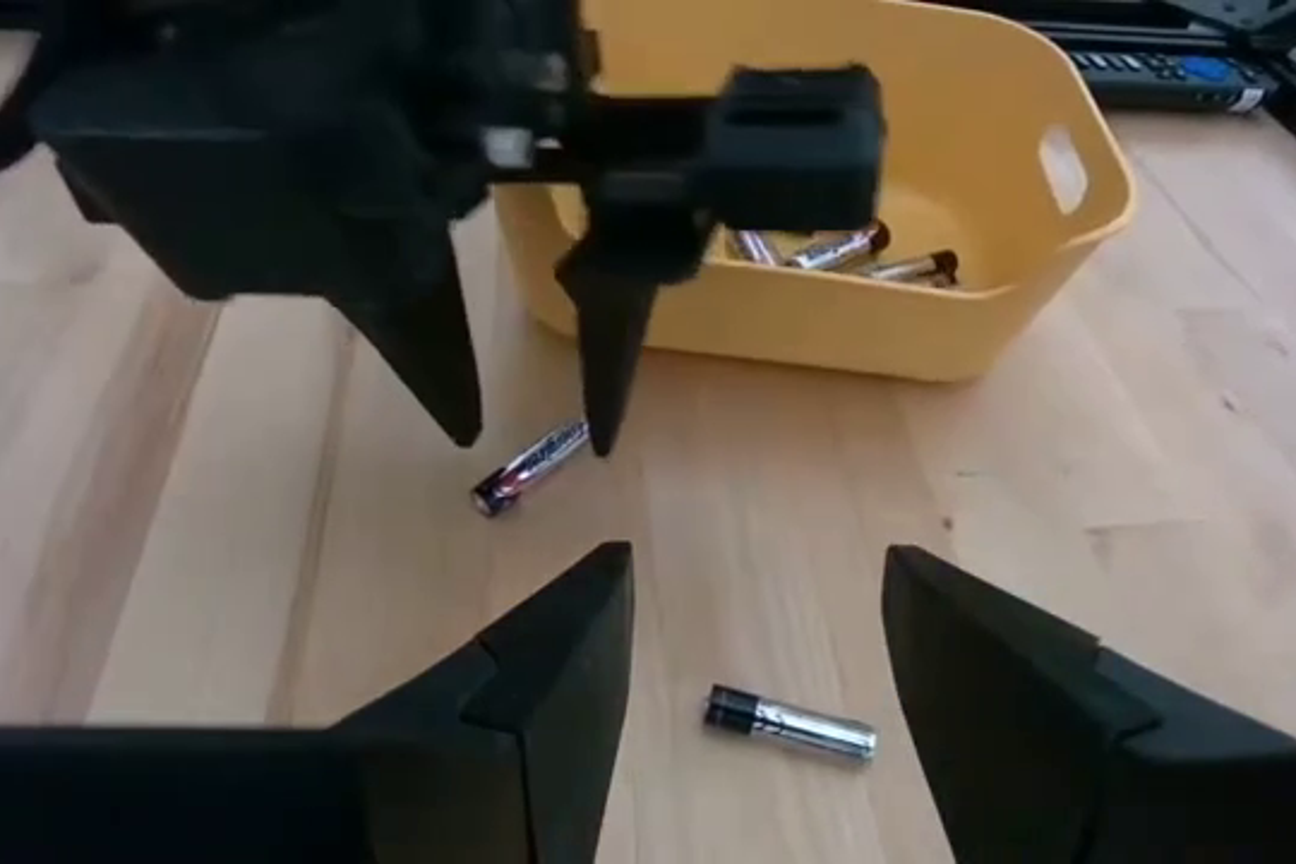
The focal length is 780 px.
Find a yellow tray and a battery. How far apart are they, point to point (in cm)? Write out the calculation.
Yellow tray: pixel (1009, 190), depth ≈ 29.6 cm
Battery: pixel (742, 711), depth ≈ 19.6 cm
Offset in the image plane ≈ 19.6 cm
Depth offset = 29.6 - 19.6 = 10.0 cm
Total distance = √(offset in the image plane² + depth offset²) = √(19.6² + 10.0²) = 22.0 cm
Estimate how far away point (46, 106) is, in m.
0.106
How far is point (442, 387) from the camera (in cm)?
21.2
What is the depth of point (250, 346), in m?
0.261
